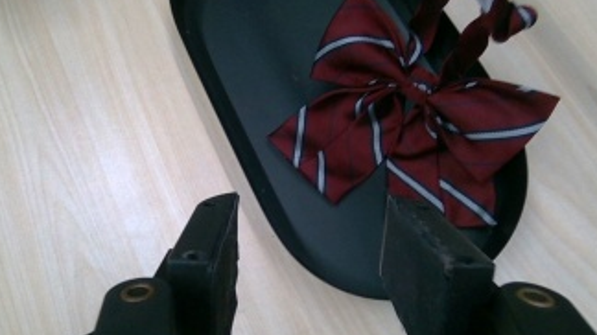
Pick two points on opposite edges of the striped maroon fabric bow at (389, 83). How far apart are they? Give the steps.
Physical size ≈ 12.6 cm
Opposite edges: (319, 47), (519, 150)
Apparent size = √((519 - 319)² + (150 - 47)²) = 225 px
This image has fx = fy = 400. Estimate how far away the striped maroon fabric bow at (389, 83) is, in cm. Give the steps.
Depth = focal length · physical size / apparent size = 400 · 12.6 / 225 = 22.4 cm
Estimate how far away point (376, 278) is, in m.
0.244
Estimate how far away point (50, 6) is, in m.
0.313
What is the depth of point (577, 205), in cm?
24.6
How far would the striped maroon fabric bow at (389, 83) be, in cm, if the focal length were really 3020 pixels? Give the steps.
Depth = focal length · physical size / apparent size = 3020 · 12.6 / 225 = 169.1 cm
